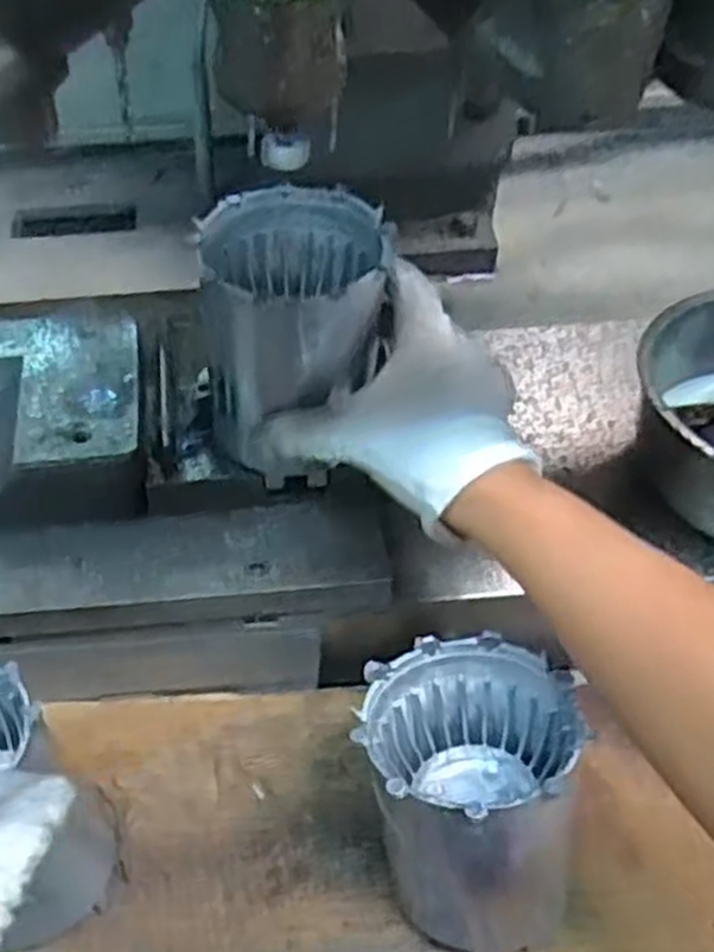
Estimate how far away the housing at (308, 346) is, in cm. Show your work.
Edges: (287, 185), (308, 475)
True size ≈ 15.2 cm
Size in pixels = √((308 − 287)² + (475 − 185)²) = 291 px
Focal length ≈ 890 px
Distance = focal length × true size ÷ size in pixels = 890 × 15.2 ÷ 291 = 46.5 cm
